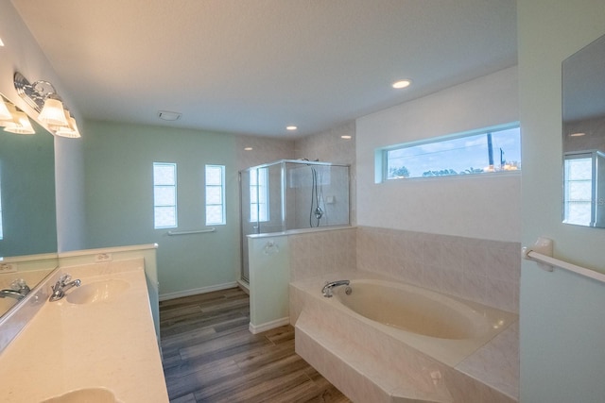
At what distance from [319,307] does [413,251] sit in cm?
118

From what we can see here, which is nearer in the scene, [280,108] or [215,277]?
[280,108]

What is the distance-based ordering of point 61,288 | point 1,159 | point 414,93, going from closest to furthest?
point 1,159
point 61,288
point 414,93

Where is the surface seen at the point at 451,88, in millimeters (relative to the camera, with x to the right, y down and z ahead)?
(1381, -1053, 2467)

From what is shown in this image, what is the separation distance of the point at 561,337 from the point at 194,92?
9.45ft

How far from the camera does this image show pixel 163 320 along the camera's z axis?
3.12 m

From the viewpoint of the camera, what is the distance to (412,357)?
67.6 inches

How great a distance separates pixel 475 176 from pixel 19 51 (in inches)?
126

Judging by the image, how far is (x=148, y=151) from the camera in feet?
11.9

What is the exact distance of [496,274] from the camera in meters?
2.23

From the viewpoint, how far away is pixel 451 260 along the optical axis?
8.34ft

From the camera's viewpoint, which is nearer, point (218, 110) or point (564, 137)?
point (564, 137)

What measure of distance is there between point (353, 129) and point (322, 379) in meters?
2.84

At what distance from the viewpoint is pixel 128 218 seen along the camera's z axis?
350 centimetres

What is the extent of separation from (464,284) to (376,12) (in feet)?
7.64

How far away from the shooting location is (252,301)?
287 cm

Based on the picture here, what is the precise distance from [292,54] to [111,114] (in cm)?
252

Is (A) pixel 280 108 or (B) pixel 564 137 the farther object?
(A) pixel 280 108

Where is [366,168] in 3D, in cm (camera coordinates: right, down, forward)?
(81, -42, 337)

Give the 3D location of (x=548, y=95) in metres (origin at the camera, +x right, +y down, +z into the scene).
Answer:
(0.90, -0.39, 0.97)

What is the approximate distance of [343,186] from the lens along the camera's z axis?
368 centimetres

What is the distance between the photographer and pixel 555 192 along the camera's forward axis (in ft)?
3.10

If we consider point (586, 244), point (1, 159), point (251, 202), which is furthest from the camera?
point (251, 202)
